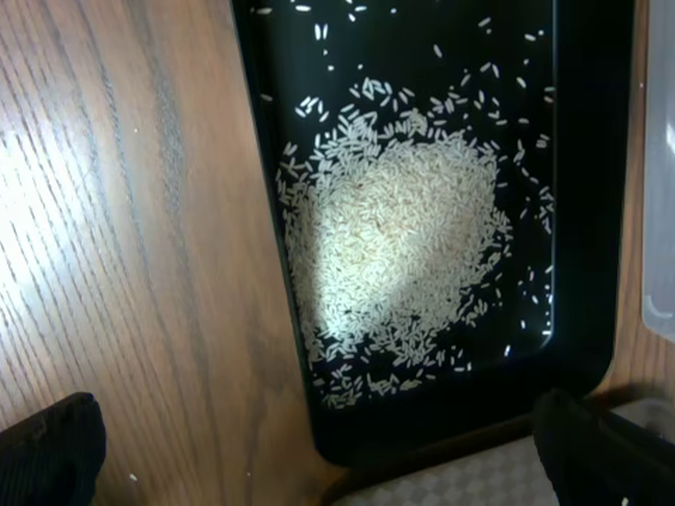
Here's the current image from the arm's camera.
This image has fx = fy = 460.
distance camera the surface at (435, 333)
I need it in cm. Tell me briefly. Its depth is about 28.8 cm.
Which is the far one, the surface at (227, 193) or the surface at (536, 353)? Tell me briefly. The surface at (536, 353) is deeper.
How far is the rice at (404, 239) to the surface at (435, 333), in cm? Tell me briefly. roughly 6.7 cm
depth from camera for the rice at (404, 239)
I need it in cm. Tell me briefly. 26.4 cm from the camera.
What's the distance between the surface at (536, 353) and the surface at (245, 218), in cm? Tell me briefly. About 21.6 cm, straight-line.
